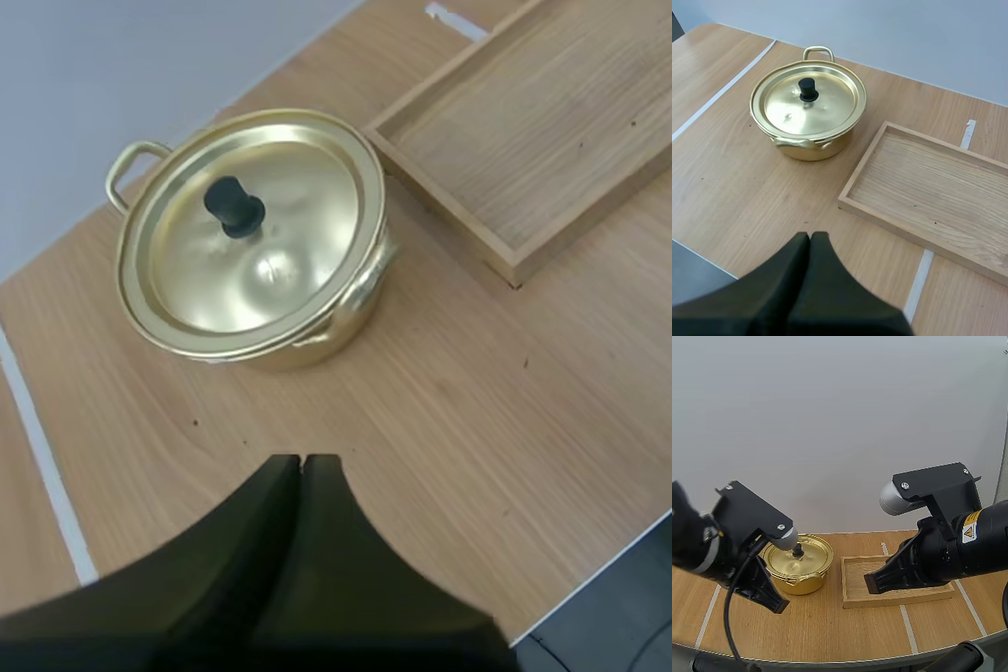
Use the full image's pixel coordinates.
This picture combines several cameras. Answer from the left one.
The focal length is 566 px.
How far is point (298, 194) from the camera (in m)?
0.275
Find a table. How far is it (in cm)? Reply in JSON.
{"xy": [471, 411], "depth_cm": 29.4}
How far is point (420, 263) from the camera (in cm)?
32.7
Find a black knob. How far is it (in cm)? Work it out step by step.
Location: (237, 205)
Endpoints: (211, 185), (256, 230)
Apparent size = sqrt((256 - 211)^2 + (230 - 185)^2) = 64 px
Real size ≈ 3.0 cm
Distance from the camera = focal length * real size / apparent size = 566 * 3.0 / 64 = 26.5 cm
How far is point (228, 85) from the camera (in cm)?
40.6
